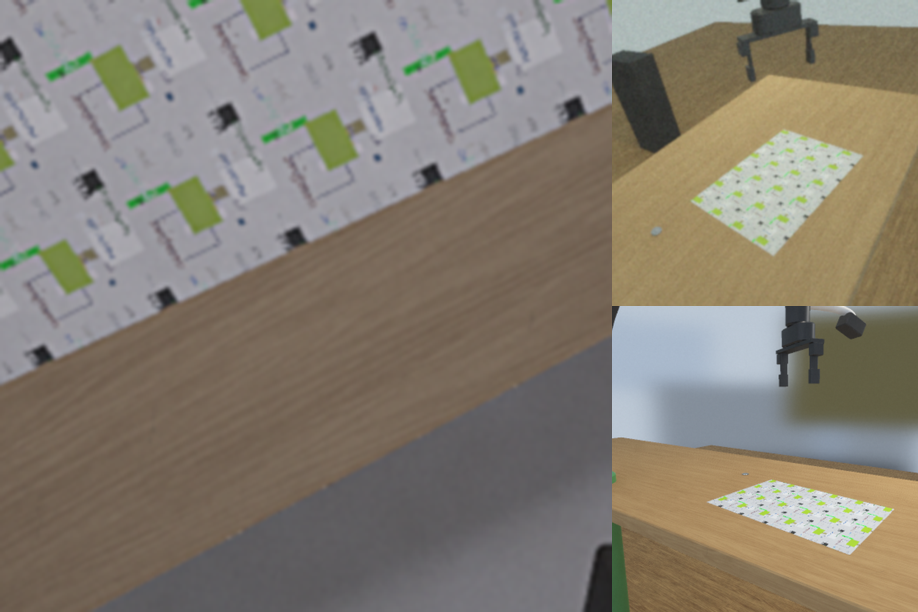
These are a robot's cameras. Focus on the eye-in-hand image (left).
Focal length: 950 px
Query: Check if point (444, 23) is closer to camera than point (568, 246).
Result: yes
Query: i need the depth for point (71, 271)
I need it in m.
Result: 0.357
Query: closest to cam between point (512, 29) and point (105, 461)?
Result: point (512, 29)
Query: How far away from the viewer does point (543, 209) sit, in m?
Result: 0.362
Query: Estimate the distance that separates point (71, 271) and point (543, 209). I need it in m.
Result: 0.179
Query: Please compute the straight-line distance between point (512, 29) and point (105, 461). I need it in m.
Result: 0.237
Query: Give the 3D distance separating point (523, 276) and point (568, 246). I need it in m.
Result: 0.021
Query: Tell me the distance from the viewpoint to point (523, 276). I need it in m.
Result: 0.377
